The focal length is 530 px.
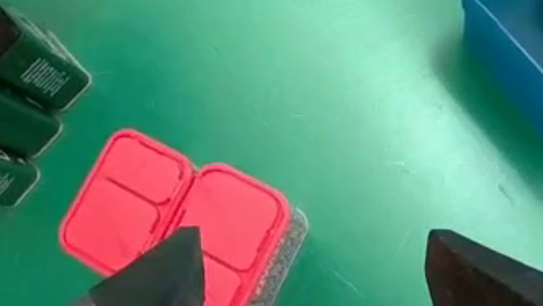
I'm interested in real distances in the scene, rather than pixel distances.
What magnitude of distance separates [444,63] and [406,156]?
6.2 cm

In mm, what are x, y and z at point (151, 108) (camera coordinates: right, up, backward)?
(-79, 29, -348)

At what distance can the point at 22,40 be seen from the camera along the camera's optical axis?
288mm

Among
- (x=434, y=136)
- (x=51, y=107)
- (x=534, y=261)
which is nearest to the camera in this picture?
(x=534, y=261)

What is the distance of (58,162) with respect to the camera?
13.84 inches

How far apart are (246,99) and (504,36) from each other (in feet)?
0.506

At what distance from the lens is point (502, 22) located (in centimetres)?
31.7

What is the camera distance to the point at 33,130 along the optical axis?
0.336m

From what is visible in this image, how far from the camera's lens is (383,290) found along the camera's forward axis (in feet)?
0.975

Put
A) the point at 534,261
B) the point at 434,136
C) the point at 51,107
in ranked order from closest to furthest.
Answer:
the point at 534,261
the point at 434,136
the point at 51,107

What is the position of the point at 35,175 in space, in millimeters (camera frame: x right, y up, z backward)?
(-157, -15, -348)

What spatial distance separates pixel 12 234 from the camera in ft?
1.135

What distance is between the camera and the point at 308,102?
0.329m

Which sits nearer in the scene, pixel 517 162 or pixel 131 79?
pixel 517 162

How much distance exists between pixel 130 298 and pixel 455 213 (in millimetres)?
258

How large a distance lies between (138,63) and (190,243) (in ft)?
0.924

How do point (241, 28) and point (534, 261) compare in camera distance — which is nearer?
point (534, 261)

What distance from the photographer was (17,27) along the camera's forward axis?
0.937 feet

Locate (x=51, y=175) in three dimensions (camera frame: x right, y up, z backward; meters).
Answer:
(-0.147, -0.015, -0.350)

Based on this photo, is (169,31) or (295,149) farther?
(169,31)

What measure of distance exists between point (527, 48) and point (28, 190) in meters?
0.327

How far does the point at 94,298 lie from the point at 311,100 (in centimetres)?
26.6

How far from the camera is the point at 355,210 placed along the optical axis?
310mm
